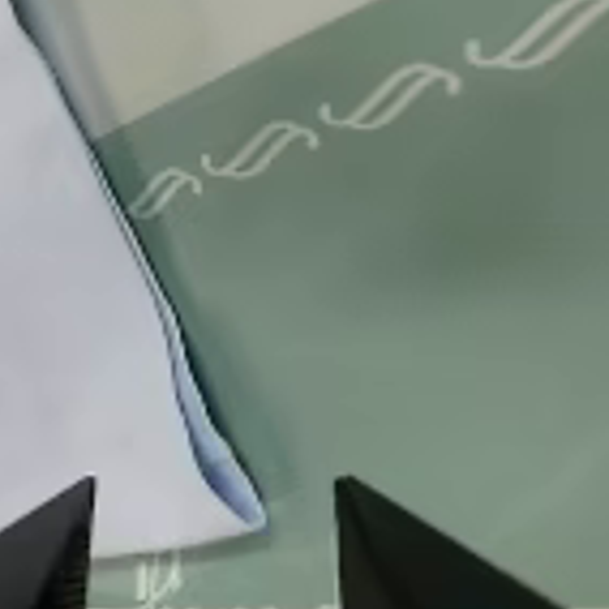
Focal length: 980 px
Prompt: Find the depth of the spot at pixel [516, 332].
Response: Around 21.0 centimeters.

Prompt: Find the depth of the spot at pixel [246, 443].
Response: Around 26.4 centimeters.

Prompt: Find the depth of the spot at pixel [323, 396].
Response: Around 24.4 centimeters.

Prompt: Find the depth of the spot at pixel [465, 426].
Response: Around 22.5 centimeters.

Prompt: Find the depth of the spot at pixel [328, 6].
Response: Around 20.7 centimeters.

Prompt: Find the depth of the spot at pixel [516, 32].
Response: Around 18.9 centimeters.

